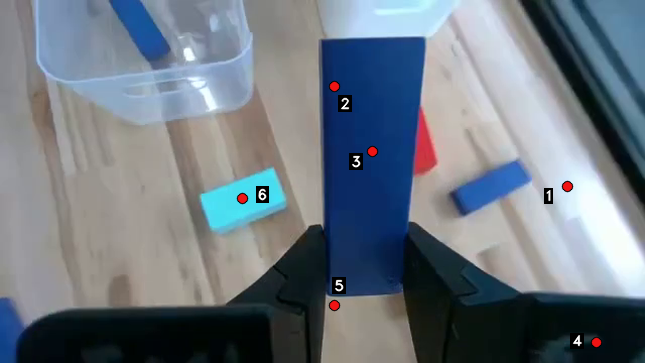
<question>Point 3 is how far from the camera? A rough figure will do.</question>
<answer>88 mm.</answer>
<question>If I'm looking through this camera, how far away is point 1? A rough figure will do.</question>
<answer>321 mm.</answer>
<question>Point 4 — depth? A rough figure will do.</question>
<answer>36 mm.</answer>
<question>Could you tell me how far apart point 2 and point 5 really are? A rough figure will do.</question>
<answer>223 mm.</answer>
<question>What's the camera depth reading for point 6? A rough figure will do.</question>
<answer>252 mm.</answer>
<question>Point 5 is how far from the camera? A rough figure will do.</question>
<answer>267 mm.</answer>
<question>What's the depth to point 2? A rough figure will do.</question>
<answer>82 mm.</answer>
